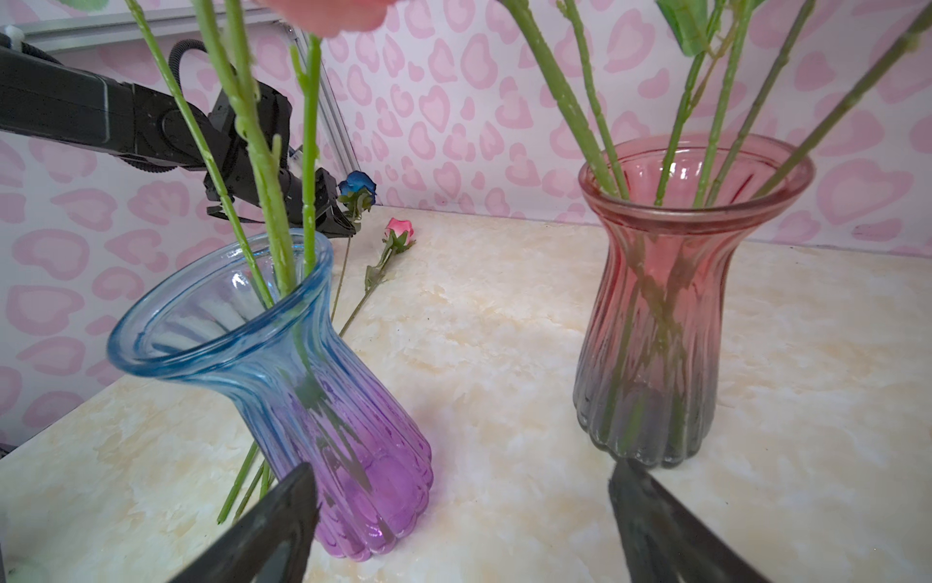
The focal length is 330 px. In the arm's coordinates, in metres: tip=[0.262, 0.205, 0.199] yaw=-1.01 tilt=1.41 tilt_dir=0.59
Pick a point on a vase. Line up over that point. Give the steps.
Vase: at (367, 442)
Where the gripper would land: below the image
Offset right in the image ≈ -0.081 m
Offset up in the image ≈ 0.069 m
Image right, in the arm's axes = (cos(yaw), sin(yaw)) = (cos(-1.01), sin(-1.01)) = (0.532, -0.847)
Image up, in the arm's axes = (-sin(yaw), cos(yaw)) = (0.847, 0.532)
Move = offset right × image right + offset up × image up = -0.081 × (0.532, -0.847) + 0.069 × (0.847, 0.532) = (0.015, 0.105) m
New position = tip + move = (0.262, 0.205) + (0.015, 0.105) = (0.277, 0.310) m
Distance to move = √(0.015² + 0.105²) = 0.106 m
Lined up before the move (within 0.02 m)? 0.106 ≥ 0.02, so no
